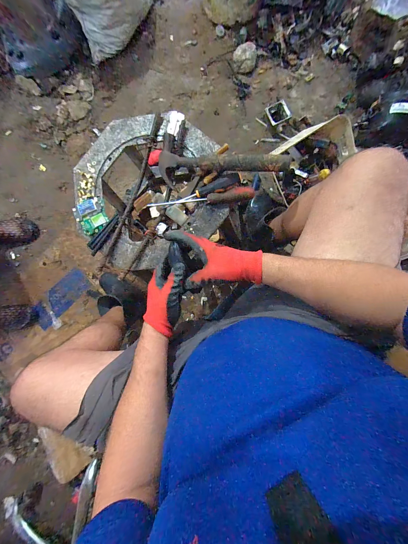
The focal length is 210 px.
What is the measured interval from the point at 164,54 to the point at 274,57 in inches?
18.49

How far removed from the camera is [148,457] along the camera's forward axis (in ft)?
1.019

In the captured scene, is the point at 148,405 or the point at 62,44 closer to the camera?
the point at 148,405

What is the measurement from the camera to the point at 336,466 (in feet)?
0.923

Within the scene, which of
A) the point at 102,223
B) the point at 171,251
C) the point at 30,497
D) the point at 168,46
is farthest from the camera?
the point at 168,46

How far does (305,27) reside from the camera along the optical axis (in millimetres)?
846

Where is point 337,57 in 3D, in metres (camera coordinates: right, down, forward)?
(0.517, -0.834, 0.831)

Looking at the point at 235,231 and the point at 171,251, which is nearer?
the point at 171,251

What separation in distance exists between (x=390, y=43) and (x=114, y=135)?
0.992m

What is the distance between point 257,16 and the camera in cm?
85.1

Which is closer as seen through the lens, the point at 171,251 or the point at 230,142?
the point at 171,251

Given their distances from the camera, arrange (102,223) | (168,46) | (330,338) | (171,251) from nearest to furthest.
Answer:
(330,338)
(171,251)
(102,223)
(168,46)

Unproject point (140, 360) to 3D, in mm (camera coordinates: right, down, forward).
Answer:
(-112, 155, 373)

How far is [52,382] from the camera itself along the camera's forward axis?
399 millimetres

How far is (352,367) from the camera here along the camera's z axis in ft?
1.020

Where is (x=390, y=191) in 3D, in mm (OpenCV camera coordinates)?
(294, -127, 339)

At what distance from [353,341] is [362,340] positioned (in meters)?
0.012

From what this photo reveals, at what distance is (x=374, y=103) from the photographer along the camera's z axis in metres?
0.739

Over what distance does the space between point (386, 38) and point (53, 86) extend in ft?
4.483

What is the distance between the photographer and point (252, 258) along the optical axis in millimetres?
368

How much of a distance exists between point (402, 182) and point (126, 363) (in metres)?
0.576

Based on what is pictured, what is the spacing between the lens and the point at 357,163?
356mm

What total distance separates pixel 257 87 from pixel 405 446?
3.707 feet
